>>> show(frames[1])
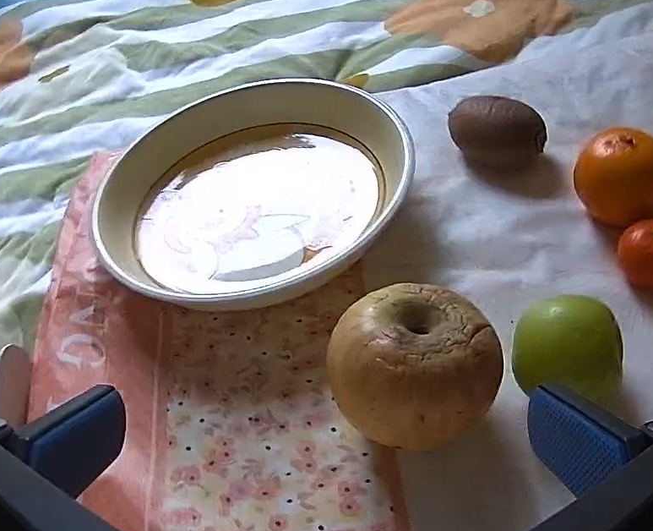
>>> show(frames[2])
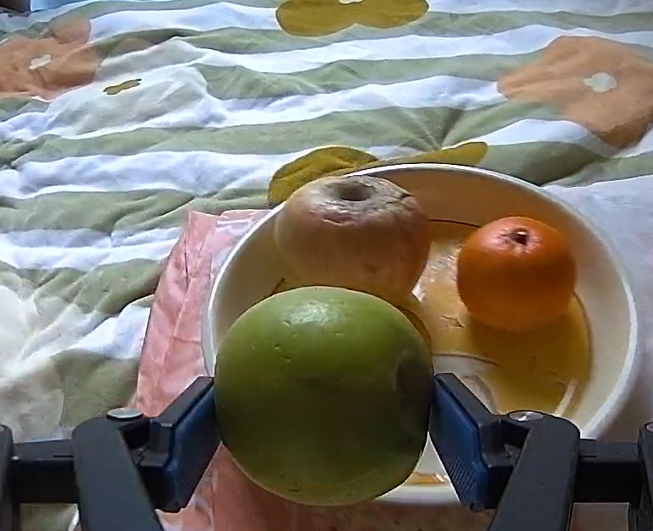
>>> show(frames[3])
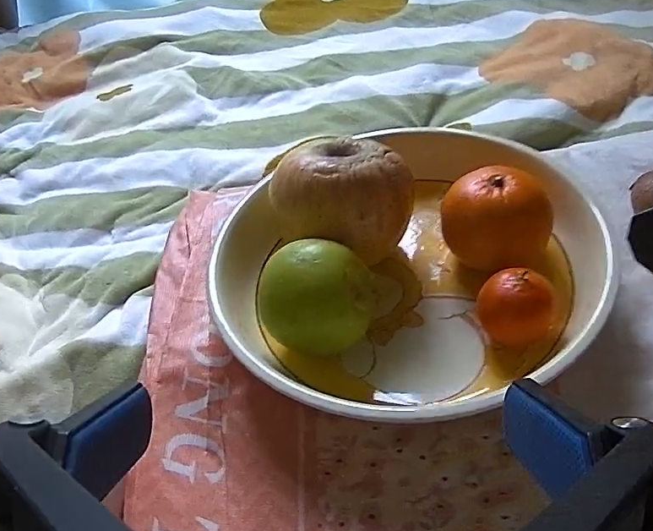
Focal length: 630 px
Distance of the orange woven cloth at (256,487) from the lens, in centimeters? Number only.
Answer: 25.3
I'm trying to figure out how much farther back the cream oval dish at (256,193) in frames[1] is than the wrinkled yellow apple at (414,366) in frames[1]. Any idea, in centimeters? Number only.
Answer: 16.6
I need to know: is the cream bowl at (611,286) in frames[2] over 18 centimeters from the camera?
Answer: yes
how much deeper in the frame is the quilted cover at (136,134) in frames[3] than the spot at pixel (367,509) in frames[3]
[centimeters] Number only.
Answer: 62.7
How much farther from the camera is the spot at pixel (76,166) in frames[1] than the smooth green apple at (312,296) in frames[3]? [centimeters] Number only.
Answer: 55.1
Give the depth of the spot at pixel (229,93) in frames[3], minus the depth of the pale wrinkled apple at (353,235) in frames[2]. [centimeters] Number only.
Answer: 63.2
